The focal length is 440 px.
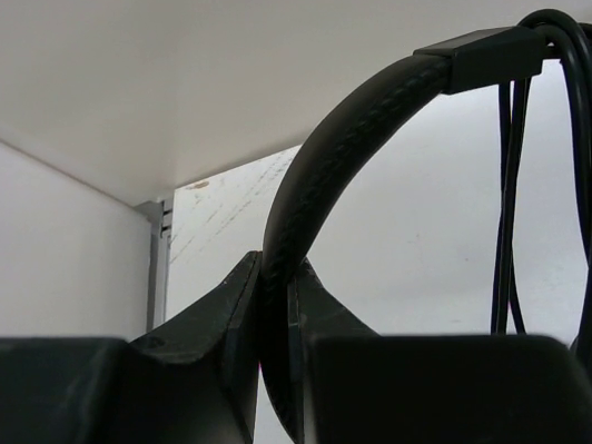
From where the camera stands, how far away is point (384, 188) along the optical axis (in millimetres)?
526

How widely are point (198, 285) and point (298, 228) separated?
1.765 ft

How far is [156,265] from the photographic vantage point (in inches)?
29.56

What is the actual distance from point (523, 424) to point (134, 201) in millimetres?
781

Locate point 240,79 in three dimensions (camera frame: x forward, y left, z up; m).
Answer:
(0.509, 0.065, 0.167)

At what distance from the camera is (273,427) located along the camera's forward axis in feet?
1.629

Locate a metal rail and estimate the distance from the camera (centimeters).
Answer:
(159, 264), 73.0 centimeters

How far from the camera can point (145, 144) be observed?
0.608m

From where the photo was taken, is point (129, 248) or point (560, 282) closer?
point (560, 282)

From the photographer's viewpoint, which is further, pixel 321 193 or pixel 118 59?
pixel 118 59

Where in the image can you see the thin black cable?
(510, 219)

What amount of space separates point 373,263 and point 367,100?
1.340 feet

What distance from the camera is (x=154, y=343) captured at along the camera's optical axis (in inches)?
2.89

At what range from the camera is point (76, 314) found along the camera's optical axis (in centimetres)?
62.3

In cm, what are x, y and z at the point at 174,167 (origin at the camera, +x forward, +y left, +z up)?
(66.3, 18.5, 8.3)

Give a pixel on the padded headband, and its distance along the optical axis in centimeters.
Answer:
(332, 153), 10.8 centimeters

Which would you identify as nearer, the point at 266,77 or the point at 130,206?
the point at 266,77

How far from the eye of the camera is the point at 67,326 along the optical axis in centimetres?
60.4

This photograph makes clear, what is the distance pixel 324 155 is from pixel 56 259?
0.621 metres

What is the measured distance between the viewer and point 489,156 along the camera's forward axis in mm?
475
